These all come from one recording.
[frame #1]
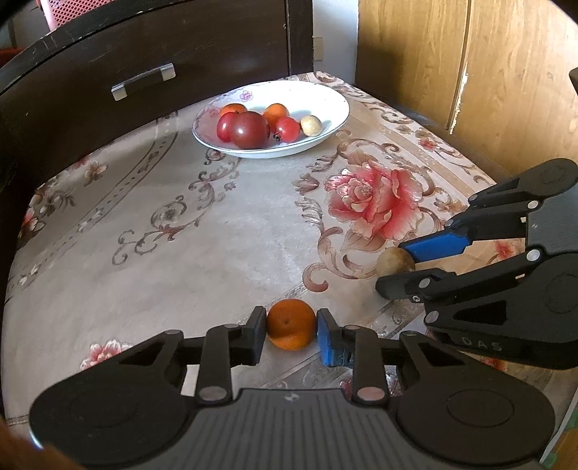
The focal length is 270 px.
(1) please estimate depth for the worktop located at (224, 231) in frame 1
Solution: Around 22.3 cm.
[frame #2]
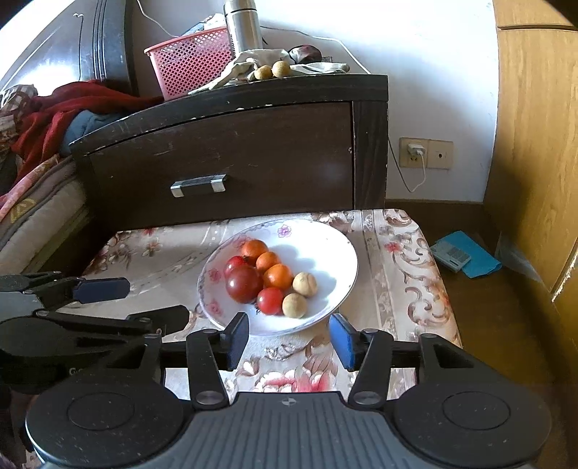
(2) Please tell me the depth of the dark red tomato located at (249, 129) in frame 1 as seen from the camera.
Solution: Maybe 24.9 cm.
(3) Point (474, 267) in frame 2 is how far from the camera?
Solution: Close to 64.9 cm.
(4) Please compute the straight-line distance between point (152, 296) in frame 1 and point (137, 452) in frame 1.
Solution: I get 17.1 cm.
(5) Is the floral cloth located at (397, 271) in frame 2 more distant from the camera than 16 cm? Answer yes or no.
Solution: yes
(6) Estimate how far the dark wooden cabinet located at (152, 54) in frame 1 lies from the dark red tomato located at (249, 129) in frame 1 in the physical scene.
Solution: Around 20.4 cm.
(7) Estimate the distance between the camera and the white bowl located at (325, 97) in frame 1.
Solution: Looks like 30.6 cm.
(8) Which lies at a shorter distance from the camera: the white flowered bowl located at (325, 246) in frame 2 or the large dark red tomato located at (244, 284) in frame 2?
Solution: Closer: the large dark red tomato
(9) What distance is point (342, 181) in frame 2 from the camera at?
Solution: About 36.2 cm from the camera.
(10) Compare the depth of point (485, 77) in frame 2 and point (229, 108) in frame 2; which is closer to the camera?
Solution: Point (229, 108) in frame 2 is closer.
